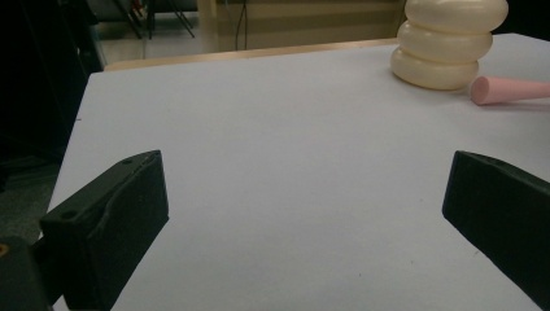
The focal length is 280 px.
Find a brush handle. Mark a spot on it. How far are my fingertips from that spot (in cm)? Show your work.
Where the fingertips would meet: at (300, 160), depth ≈ 11.2 cm
Brush handle: at (493, 90), depth ≈ 29.7 cm
Forward = object depth − fingertip depth = 29.7 − 11.2 = 18.5 cm
Right of the fingertips ≈ 22.2 cm
Down from the fingertips ≈ -7.2 cm
Distance = √(forward² + right² + down²) = √(18.5² + 22.2² + (-7.2)²) = 29.8 cm
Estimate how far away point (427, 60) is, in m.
0.327
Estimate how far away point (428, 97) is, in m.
0.325
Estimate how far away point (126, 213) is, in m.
0.069
